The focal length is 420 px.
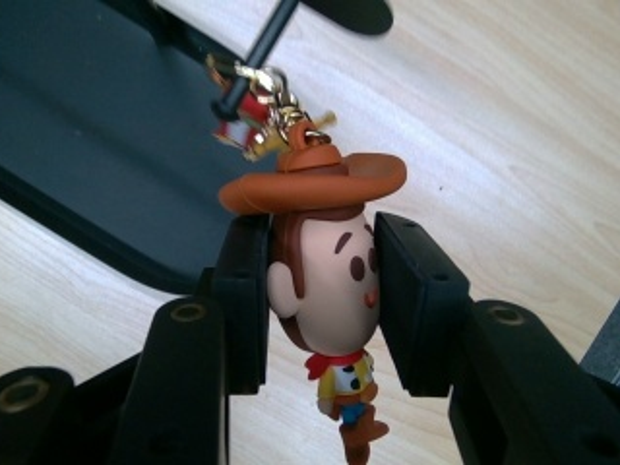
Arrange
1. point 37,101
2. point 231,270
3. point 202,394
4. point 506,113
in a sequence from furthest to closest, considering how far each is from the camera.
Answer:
point 506,113
point 37,101
point 231,270
point 202,394

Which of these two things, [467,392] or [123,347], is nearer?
[467,392]

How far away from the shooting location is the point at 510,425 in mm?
56

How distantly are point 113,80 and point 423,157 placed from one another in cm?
21.9

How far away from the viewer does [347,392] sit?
95mm

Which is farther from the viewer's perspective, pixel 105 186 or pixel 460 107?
pixel 460 107

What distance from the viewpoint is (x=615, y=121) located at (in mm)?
311

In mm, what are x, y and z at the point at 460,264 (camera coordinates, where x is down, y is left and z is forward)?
(23, -107, 307)

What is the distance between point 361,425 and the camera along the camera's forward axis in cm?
9.7

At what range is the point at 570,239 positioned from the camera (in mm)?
312

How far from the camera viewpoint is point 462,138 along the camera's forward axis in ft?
0.991

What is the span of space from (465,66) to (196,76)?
0.187 meters

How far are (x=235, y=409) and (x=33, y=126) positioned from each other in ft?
0.790

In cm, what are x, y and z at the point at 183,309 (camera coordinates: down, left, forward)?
(1.3, 2.2, 7.2)

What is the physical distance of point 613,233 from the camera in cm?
31.5

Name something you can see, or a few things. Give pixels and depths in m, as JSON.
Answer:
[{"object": "cowboy figure keychain", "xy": [324, 281], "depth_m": 0.090}]

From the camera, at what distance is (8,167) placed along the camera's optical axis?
276mm

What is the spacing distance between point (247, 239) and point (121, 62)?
24.8cm
